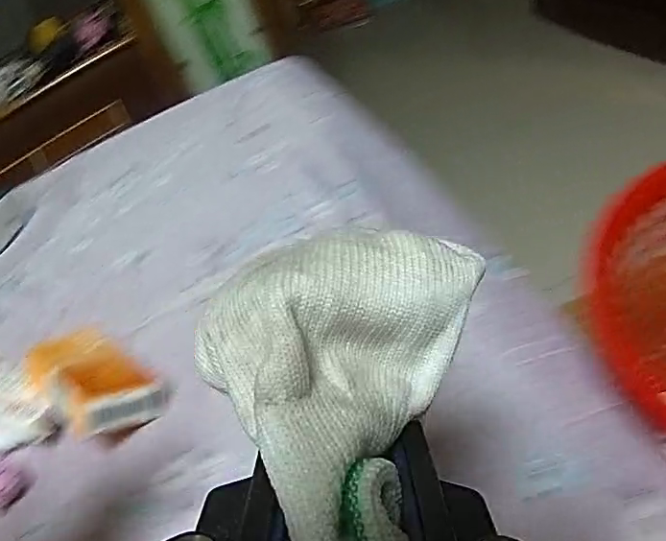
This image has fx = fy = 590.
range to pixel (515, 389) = 23.2 centimeters.
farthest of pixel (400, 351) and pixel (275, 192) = Pixel (275, 192).
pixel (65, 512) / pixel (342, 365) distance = 24.0 centimeters.
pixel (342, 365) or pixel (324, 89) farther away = Pixel (324, 89).
